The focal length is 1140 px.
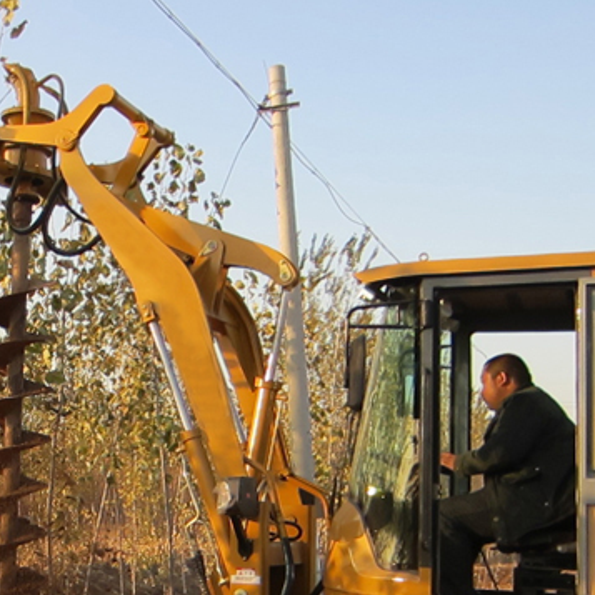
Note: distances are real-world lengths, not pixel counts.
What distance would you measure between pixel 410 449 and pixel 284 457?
138cm

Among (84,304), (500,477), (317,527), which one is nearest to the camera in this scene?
(500,477)

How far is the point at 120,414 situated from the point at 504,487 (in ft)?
22.6

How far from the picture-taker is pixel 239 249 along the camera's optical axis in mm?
6824

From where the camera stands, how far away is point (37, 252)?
1025 centimetres

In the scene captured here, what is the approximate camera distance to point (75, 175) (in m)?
6.78

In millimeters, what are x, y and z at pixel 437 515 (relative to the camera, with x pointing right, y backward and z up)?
(684, -5535, -1068)

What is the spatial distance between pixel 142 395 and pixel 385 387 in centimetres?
615

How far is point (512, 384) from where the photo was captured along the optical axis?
5851 millimetres

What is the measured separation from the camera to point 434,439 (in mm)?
5626

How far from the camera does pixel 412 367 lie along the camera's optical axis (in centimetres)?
575

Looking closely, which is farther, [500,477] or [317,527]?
[317,527]

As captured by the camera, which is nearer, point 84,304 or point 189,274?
point 189,274

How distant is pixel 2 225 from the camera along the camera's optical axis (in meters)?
8.15

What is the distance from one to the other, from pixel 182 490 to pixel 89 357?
3715 millimetres

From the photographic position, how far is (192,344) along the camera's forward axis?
6.40 m

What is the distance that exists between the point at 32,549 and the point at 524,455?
23.2ft

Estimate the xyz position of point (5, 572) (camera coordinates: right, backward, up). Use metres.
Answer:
(-1.85, -7.03, -1.74)

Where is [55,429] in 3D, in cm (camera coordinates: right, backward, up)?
(-214, -991, -116)

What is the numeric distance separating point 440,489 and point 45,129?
3250mm

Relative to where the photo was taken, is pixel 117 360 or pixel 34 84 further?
pixel 117 360

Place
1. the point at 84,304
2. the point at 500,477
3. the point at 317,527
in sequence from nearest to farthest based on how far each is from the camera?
the point at 500,477, the point at 317,527, the point at 84,304

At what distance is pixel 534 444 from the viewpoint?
552 cm
